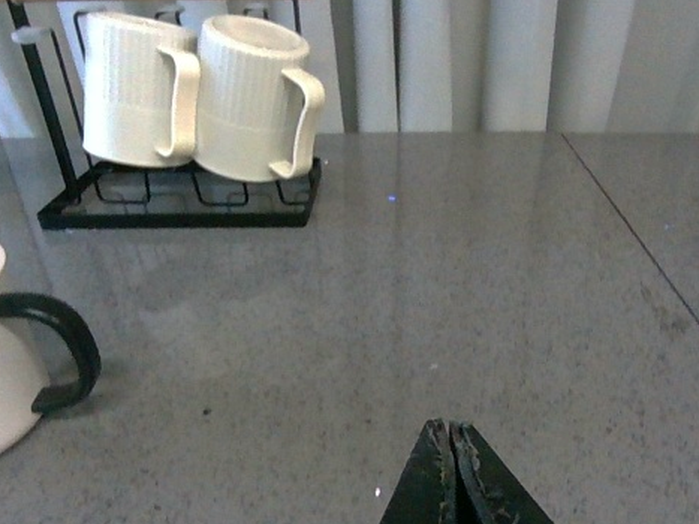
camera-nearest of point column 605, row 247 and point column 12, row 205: point column 605, row 247
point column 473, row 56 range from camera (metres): 0.71
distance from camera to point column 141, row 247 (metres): 0.48
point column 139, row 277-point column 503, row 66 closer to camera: point column 139, row 277
